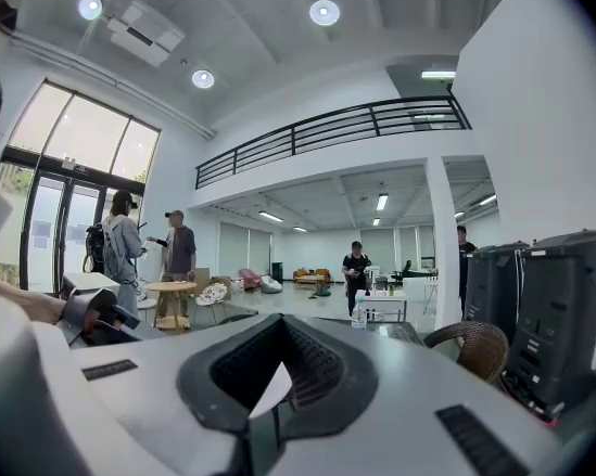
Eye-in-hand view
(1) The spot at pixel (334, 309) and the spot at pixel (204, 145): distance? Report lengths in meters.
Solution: Somewhere around 5.747 meters.
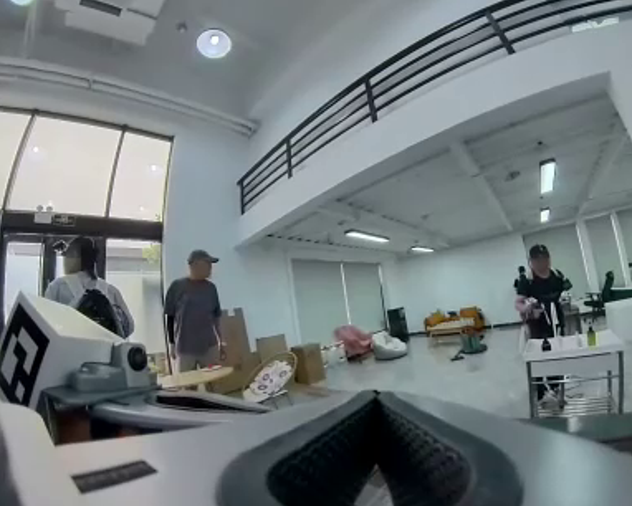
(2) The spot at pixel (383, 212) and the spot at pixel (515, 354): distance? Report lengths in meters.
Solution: Somewhere around 3.227 meters.
